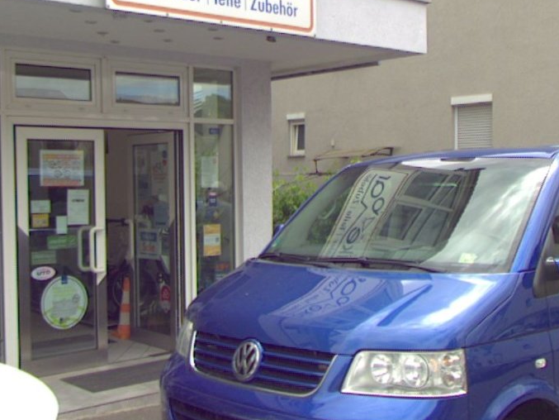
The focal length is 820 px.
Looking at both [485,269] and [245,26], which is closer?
[485,269]

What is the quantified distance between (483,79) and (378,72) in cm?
221

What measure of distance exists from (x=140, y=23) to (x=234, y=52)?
68.4 inches

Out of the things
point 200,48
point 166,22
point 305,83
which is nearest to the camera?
point 166,22

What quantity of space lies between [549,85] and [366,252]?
9.64m

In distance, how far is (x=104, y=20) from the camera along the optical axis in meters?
6.32

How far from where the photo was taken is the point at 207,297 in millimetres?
4266

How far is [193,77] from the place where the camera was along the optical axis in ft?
25.9

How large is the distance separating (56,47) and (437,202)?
347cm

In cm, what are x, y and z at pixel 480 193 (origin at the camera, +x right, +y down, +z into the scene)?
(128, -10, 538)

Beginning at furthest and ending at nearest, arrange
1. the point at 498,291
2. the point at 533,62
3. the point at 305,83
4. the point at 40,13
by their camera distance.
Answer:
the point at 305,83 → the point at 533,62 → the point at 40,13 → the point at 498,291

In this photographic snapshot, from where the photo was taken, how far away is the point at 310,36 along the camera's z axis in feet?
22.9

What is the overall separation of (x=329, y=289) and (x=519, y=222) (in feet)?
3.14

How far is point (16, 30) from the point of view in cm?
654

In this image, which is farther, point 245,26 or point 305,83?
point 305,83

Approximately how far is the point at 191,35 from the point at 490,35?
7762mm

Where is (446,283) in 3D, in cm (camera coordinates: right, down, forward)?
(72, 31, 361)

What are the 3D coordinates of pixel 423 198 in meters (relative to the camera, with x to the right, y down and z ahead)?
(0.97, -0.08, 5.69)

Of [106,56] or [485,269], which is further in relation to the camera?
[106,56]

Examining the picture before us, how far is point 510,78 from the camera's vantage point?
1325cm

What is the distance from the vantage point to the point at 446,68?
14127 millimetres

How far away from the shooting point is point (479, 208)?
5.41 m

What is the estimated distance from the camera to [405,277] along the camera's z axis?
373 cm
